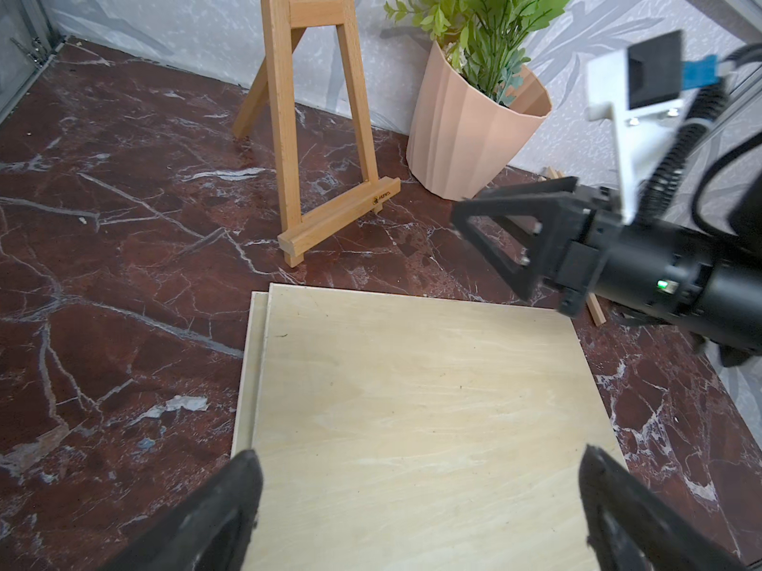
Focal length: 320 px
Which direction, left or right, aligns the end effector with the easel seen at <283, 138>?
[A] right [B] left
B
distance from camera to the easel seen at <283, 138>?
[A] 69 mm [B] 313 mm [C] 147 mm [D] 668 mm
B
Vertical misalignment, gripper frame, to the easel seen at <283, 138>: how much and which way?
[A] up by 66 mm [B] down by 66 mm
A
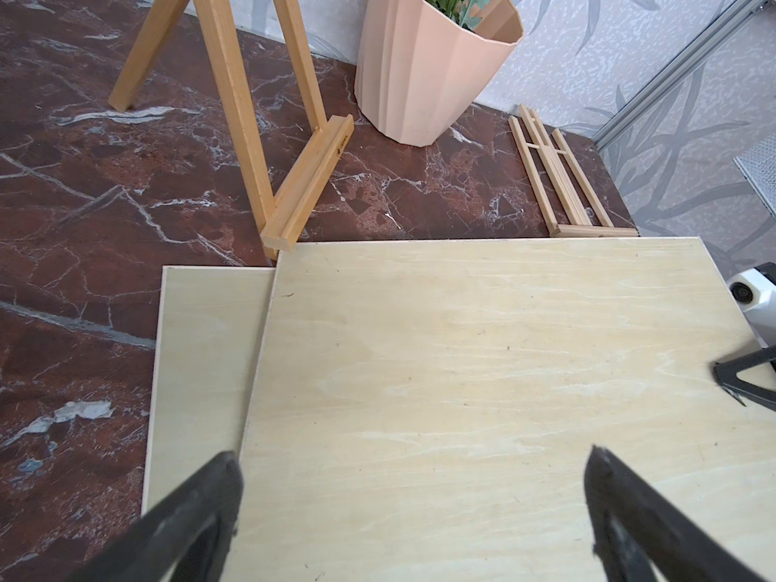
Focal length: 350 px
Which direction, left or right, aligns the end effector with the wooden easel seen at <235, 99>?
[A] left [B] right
A
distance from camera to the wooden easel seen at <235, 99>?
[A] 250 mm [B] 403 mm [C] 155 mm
A
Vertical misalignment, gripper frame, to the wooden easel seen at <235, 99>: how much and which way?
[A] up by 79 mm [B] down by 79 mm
A
